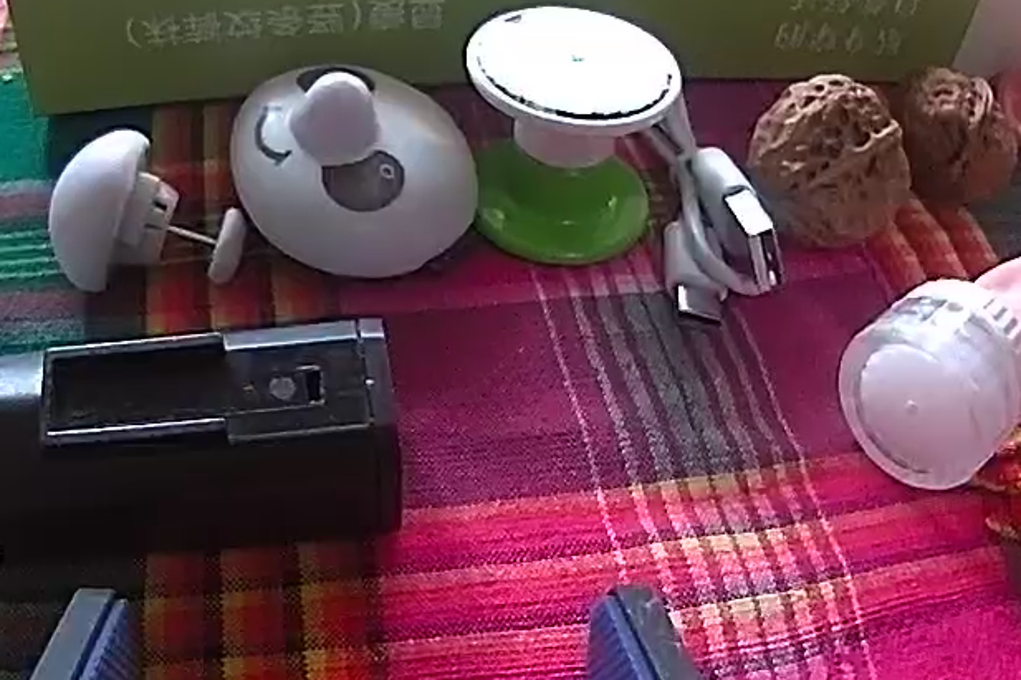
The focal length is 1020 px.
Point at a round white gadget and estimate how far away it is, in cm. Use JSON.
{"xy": [351, 174], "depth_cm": 15.5}
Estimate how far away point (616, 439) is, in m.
0.15
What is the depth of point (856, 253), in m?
0.17
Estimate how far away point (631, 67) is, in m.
0.15
